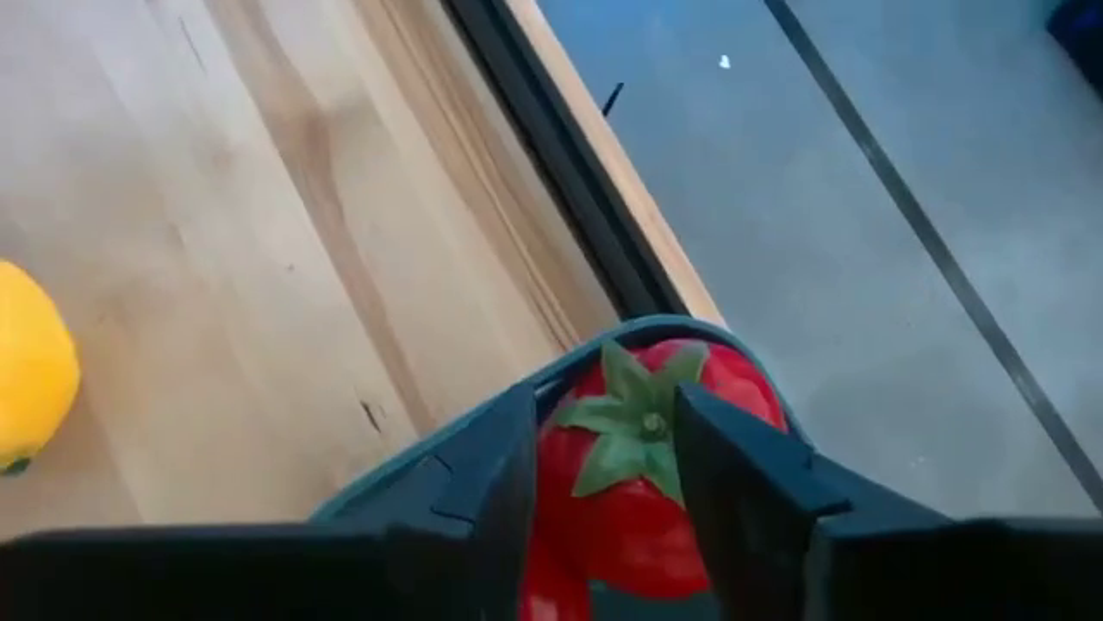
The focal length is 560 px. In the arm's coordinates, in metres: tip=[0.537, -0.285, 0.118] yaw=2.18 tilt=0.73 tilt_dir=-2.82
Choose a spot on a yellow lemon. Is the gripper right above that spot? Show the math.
Yellow lemon: at (40, 370)
Going straight down, the gripper lands at: (574, 424)
Offset right in the picture ≈ -0.141 m
Offset up in the picture ≈ 0.017 m
Picture right, in the arm's axes = (cos(yaw), sin(yaw)) = (cos(2.18), sin(2.18)) = (-0.572, 0.820)
Picture up, in the arm's axes = (-sin(yaw), cos(yaw)) = (-0.820, -0.572)
Move = offset right * picture right + offset up * picture up = -0.141 * (-0.572, 0.820) + 0.017 * (-0.820, -0.572) = (0.067, -0.125) m
New position = tip + move = (0.537, -0.285) + (0.067, -0.125) = (0.604, -0.410) m
Distance to move = sqrt(0.067^2 + (-0.125)^2) = 0.142 m
Lined up (within 0.02 m)? 0.142 >= 0.02, so no
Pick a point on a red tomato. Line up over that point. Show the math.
Red tomato: at (617, 532)
Going straight down, the gripper lands at: (574, 424)
Offset right in the picture ≈ 0.010 m
Offset up in the picture ≈ -0.024 m
Picture right, in the arm's axes = (cos(yaw), sin(yaw)) = (cos(2.18), sin(2.18)) = (-0.572, 0.820)
Picture up, in the arm's axes = (-sin(yaw), cos(yaw)) = (-0.820, -0.572)
Move = offset right * picture right + offset up * picture up = 0.010 * (-0.572, 0.820) + (-0.024) * (-0.820, -0.572) = (0.014, 0.022) m
New position = tip + move = (0.537, -0.285) + (0.014, 0.022) = (0.551, -0.263) m
Distance to move = sqrt(0.014^2 + 0.022^2) = 0.026 m
Already lined up (within 0.02 m)? 0.026 >= 0.02, so no
